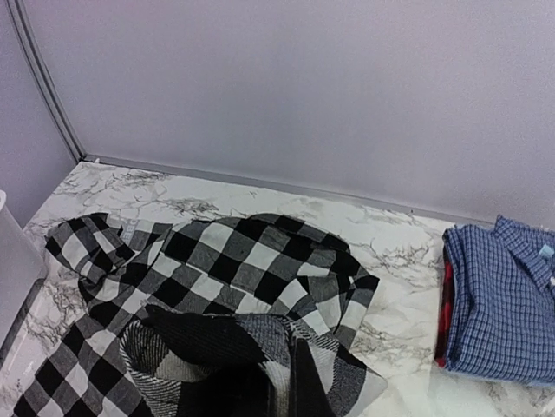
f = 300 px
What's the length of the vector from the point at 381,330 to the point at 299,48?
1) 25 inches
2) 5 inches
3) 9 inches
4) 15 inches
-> 4
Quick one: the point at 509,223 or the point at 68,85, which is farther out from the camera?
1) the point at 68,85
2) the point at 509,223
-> 1
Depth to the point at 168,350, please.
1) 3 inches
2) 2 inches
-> 1
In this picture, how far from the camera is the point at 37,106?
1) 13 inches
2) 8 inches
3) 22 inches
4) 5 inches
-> 3
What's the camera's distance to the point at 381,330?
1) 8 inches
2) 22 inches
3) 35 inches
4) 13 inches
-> 4
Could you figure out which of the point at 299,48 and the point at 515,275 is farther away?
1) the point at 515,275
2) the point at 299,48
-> 2
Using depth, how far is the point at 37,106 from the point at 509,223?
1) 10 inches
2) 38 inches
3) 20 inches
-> 2
